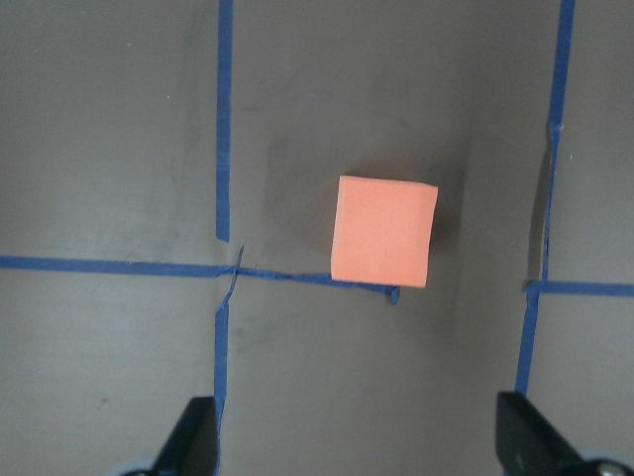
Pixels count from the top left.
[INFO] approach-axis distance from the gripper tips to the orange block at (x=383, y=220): 128 millimetres.
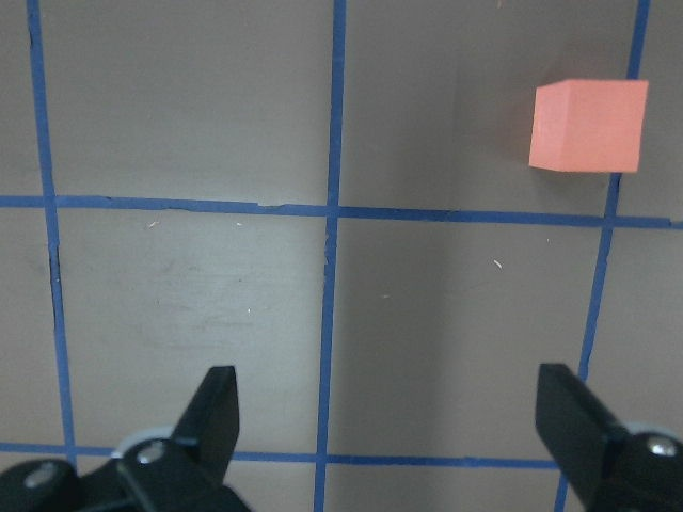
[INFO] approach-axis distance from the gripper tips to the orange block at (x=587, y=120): 222 millimetres.
